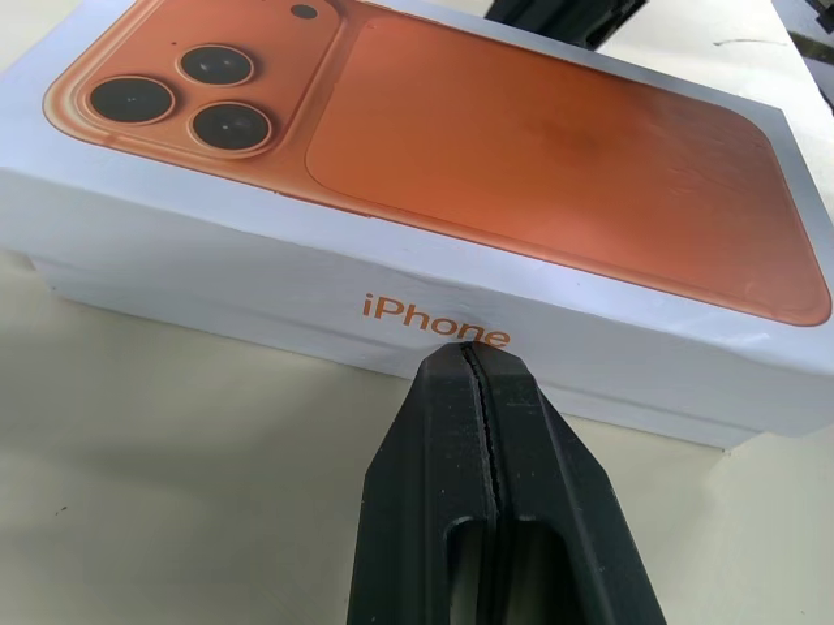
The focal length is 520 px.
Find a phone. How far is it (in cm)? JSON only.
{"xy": [345, 104], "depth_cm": 10.5}
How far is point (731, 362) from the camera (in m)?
0.092
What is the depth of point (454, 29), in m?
0.130
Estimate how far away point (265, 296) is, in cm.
9.6
